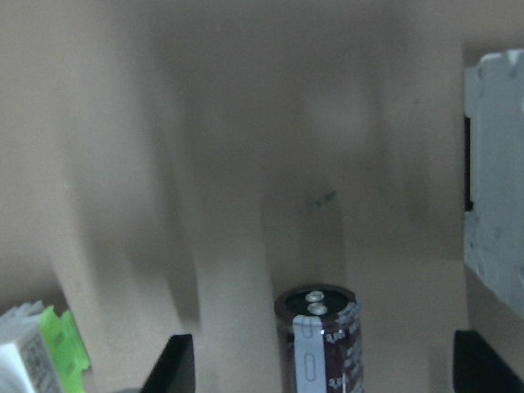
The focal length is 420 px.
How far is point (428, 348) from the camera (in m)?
0.171
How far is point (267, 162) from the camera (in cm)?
15.3
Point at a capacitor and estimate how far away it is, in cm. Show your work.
Position in the image: (317, 316)
Endpoints: (281, 349), (361, 345)
Apparent size = √((361 − 281)² + (349 − 345)²) = 80 px
Real size ≈ 2.7 cm
Depth = focal length × real size ÷ apparent size = 420 × 2.7 ÷ 80 = 14.2 cm
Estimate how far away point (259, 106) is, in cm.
14.9
